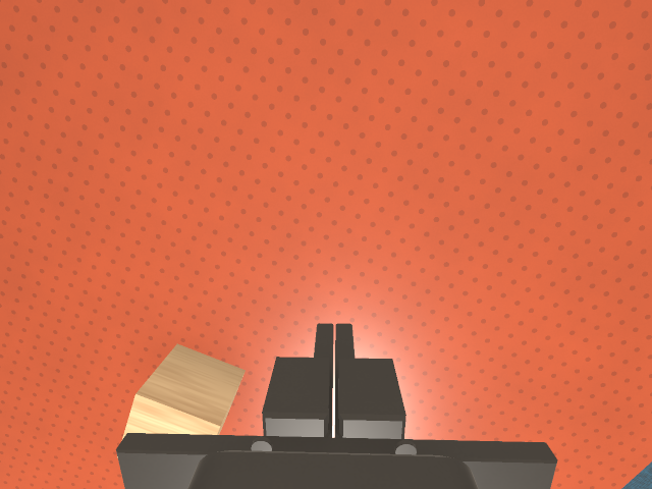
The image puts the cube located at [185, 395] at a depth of 22 centimeters.
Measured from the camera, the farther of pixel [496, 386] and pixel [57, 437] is pixel [57, 437].
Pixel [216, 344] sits 25 centimeters from the camera.
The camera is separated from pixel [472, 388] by 25 centimeters.
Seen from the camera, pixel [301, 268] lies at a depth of 23 centimeters.
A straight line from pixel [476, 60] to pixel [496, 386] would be 21 centimeters long.
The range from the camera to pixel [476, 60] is 19 centimeters.
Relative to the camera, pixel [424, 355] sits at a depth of 24 centimeters.
